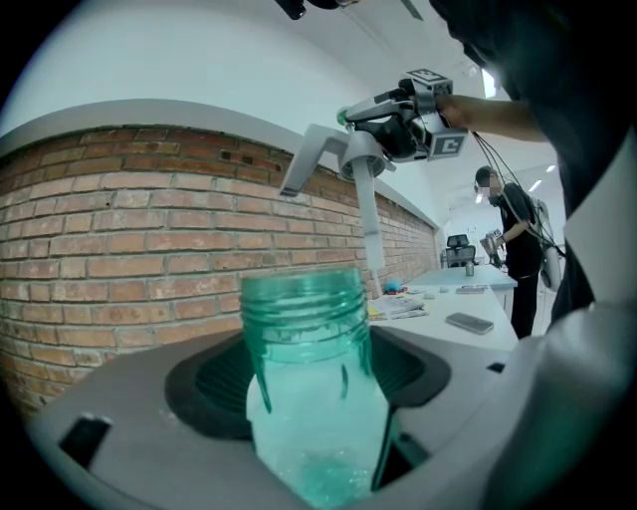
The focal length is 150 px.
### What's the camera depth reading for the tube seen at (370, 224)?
17.9 cm.

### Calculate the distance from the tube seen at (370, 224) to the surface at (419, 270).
165.3 cm.

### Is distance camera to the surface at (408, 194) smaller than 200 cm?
Yep.

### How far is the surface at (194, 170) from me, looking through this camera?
33.9 cm.

